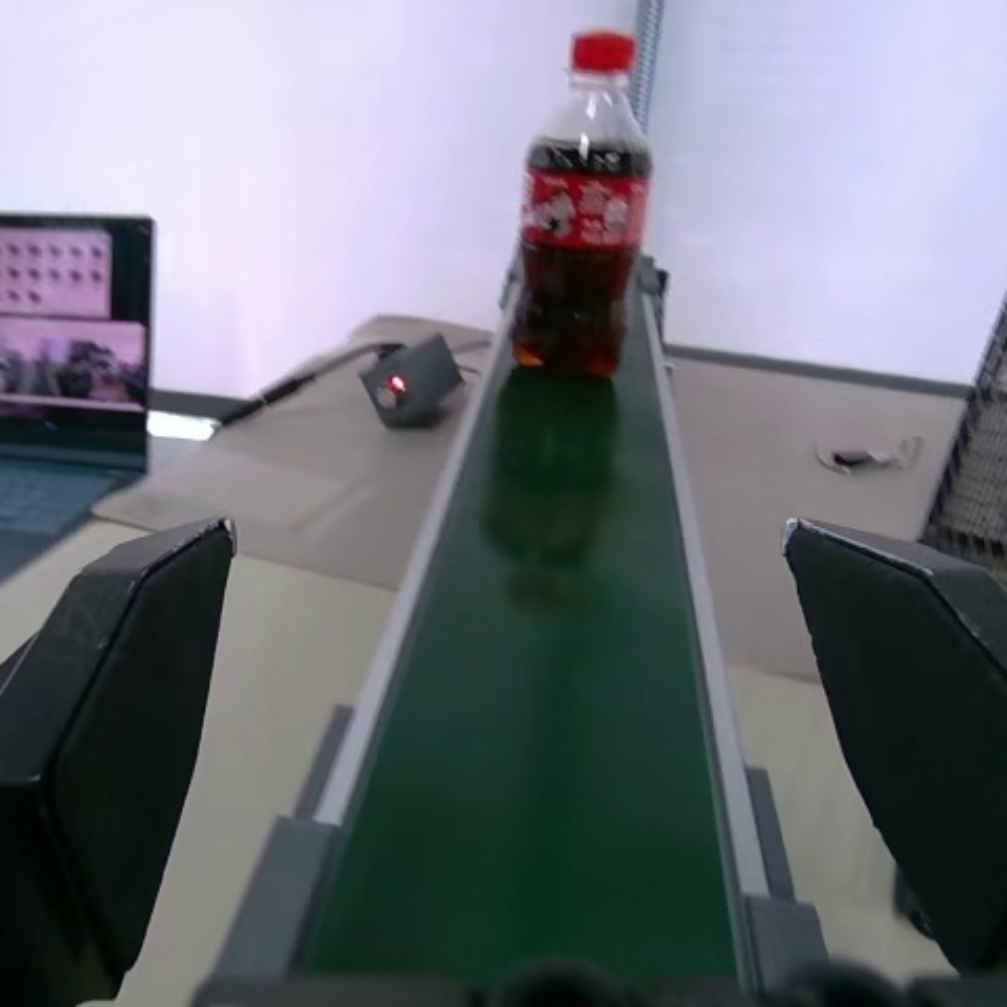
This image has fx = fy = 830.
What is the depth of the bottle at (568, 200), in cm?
38.1
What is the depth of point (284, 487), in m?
0.487
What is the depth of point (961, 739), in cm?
7.1
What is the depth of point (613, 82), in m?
0.369
